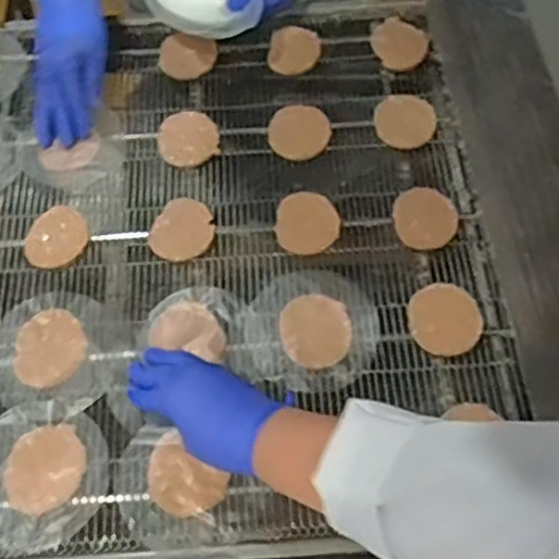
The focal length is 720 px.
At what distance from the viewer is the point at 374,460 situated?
424 mm

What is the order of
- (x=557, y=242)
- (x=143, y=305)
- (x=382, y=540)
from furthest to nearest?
(x=143, y=305)
(x=557, y=242)
(x=382, y=540)

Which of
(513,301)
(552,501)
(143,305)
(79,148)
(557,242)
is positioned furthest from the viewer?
(79,148)

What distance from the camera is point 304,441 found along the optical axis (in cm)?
52.3

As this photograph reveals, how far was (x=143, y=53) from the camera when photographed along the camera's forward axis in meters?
0.847

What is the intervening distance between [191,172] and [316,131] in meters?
0.143

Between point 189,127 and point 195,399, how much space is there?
33.5cm

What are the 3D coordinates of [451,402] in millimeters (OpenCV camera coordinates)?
(152, 108, 640)

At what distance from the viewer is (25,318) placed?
678mm

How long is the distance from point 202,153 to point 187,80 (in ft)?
0.391

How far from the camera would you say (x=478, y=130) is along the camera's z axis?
667mm

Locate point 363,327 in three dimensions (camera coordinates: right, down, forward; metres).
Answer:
(0.078, 0.044, 0.672)

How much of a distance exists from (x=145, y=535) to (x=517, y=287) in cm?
36.5

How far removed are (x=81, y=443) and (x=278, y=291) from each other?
225mm

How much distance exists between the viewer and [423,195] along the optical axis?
0.733 meters

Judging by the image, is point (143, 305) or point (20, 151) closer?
point (143, 305)

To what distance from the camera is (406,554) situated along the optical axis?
43.2 centimetres

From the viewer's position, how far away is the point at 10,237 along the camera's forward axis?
0.726 meters

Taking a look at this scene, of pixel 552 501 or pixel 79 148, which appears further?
pixel 79 148

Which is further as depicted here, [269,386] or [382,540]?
[269,386]

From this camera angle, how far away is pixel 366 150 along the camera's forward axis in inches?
30.57

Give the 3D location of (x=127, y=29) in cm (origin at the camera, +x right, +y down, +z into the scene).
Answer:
(-18.7, -30.8, 87.5)

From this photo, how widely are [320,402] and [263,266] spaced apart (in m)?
0.148
